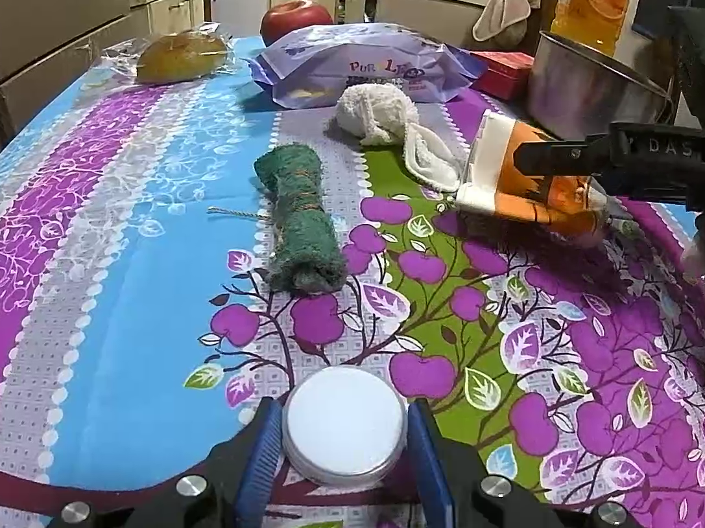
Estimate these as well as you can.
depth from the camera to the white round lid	114 mm
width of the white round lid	38 mm
